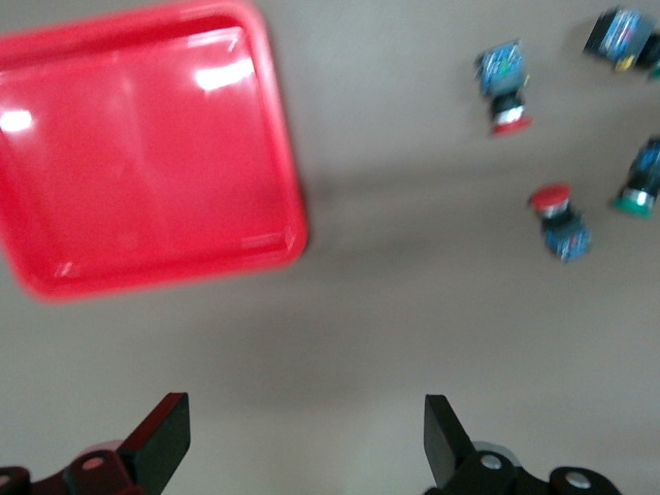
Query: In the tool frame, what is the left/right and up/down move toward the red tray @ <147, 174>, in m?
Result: 0.192 m to the left and 0.122 m up.
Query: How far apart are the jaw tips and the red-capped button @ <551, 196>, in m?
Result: 0.370 m.
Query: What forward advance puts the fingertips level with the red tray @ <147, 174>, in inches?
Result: 11.0 in.
